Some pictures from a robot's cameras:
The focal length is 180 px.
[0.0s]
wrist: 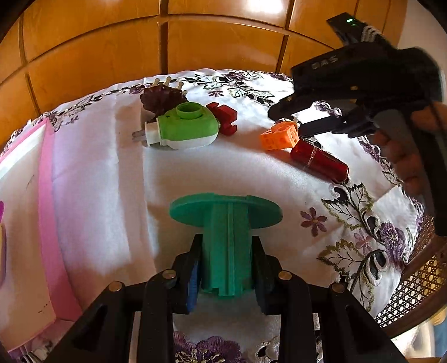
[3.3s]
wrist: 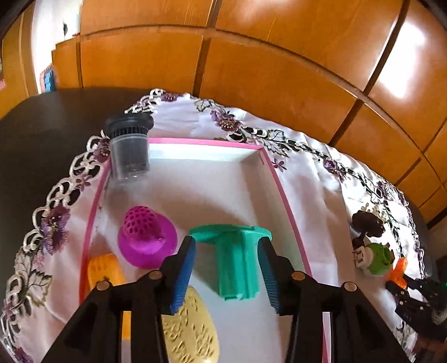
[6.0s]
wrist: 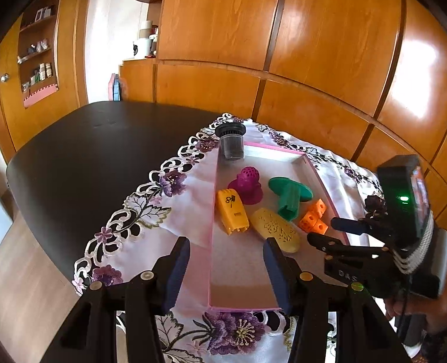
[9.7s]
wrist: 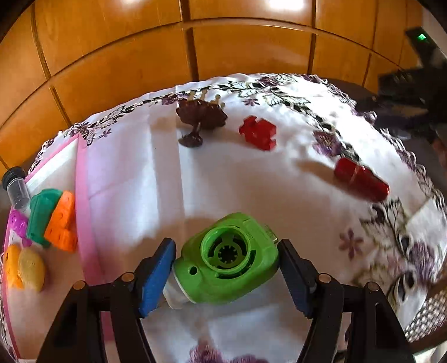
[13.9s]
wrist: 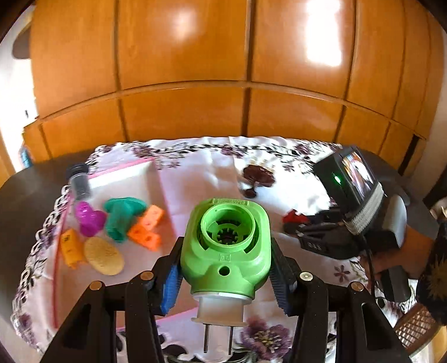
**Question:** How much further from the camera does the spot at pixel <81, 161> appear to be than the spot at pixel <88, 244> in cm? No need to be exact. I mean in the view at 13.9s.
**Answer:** 23 centimetres

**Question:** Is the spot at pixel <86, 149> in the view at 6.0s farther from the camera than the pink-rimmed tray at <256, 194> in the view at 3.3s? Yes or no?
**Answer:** yes

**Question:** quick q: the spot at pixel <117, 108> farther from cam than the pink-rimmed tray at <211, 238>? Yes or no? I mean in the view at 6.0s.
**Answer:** yes

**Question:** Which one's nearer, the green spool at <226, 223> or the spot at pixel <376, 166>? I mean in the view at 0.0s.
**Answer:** the green spool at <226, 223>

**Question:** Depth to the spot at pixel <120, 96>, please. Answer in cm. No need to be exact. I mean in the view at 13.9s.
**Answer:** 43 centimetres

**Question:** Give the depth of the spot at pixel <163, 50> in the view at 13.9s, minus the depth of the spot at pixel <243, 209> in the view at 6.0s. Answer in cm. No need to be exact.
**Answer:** 16 centimetres

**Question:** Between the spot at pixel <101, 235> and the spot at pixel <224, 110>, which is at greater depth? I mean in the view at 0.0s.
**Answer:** the spot at pixel <224, 110>

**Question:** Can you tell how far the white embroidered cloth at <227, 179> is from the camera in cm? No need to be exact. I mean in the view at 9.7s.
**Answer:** 18 centimetres

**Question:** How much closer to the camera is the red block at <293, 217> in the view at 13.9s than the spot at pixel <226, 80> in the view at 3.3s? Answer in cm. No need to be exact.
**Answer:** 10 centimetres

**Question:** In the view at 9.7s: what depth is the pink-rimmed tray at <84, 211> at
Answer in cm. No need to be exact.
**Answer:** 14 centimetres

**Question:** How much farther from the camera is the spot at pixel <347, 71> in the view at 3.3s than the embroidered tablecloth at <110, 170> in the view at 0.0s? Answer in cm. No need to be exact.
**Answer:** 12 centimetres

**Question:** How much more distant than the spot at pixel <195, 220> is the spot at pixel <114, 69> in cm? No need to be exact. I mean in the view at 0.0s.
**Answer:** 21 centimetres

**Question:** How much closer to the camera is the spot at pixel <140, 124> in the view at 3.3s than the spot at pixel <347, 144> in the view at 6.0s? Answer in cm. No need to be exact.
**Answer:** 34 centimetres

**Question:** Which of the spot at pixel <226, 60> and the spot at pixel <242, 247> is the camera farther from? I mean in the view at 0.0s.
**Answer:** the spot at pixel <226, 60>

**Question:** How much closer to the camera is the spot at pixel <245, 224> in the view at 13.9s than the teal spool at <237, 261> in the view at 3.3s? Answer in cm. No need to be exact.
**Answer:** 2 centimetres

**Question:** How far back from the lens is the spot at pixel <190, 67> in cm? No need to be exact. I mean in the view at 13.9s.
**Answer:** 42 centimetres

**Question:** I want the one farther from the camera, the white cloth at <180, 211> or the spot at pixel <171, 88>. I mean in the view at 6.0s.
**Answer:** the spot at pixel <171, 88>

